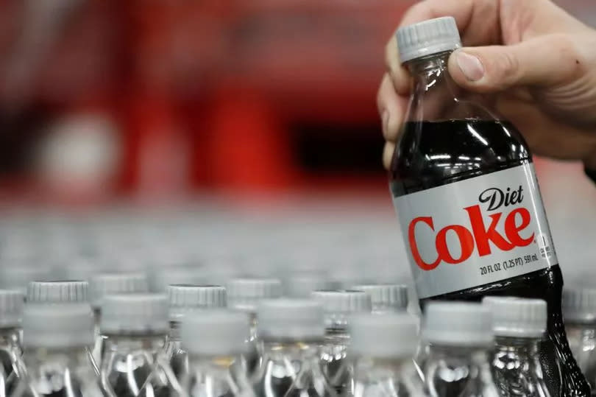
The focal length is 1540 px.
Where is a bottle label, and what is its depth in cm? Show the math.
Pixel: (475, 230)
Opposite edges: (406, 248), (544, 214)
Size in pixels = √((544 − 406)² + (248 − 214)²) = 142 px
Physical size ≈ 7.1 cm
Distance from the camera = focal length × physical size ÷ size in pixels = 1540 × 7.1 ÷ 142 = 77.0 cm
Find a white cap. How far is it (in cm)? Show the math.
Pixel: (57, 325)
Opposite edges: (23, 326), (93, 325)
Size in pixels = √((93 − 23)² + (326 − 325)²) = 70 px
Physical size ≈ 3.0 cm
Distance from the camera = focal length × physical size ÷ size in pixels = 1540 × 3.0 ÷ 70 = 66.0 cm
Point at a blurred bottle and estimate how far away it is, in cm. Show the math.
Pixel: (249, 305)
Opposite edges: (249, 376), (252, 278)
Size in pixels = √((252 − 249)² + (376 − 278)²) = 98 px
Physical size ≈ 5.1 cm
Distance from the camera = focal length × physical size ÷ size in pixels = 1540 × 5.1 ÷ 98 = 80.1 cm
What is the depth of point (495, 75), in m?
0.845
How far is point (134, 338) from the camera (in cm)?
70.9
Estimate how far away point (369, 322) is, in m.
0.642
